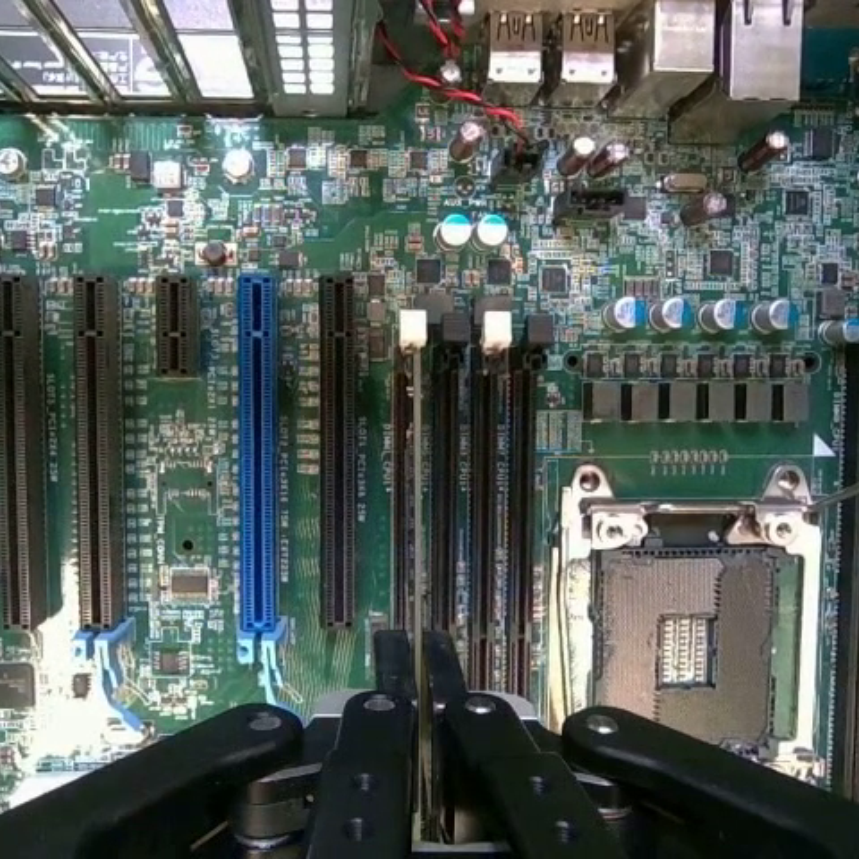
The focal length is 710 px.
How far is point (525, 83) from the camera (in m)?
0.170
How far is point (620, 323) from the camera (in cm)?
18.0
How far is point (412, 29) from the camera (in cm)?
16.4
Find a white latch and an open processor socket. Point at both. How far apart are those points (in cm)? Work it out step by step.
White latch: at (414, 326), depth ≈ 16.9 cm
Open processor socket: at (684, 618), depth ≈ 19.1 cm
Difference across the image ≈ 10.7 cm
Depth difference = 19.1 - 16.9 = 2.2 cm
Distance = sqrt(difference across the image^2 + depth difference^2) = sqrt(10.7^2 + 2.2^2) = 10.9 cm
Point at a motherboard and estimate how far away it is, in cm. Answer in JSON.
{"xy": [203, 485], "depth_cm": 18.7}
